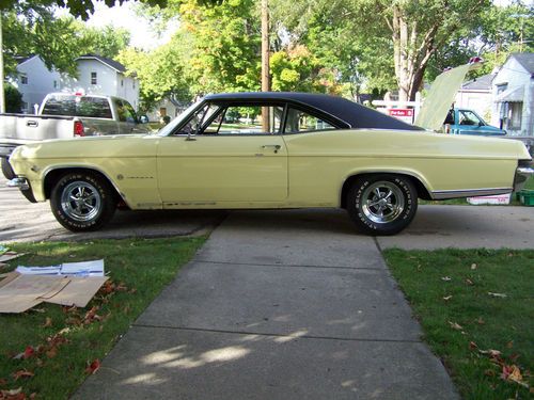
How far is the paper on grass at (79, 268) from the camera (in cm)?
493.8
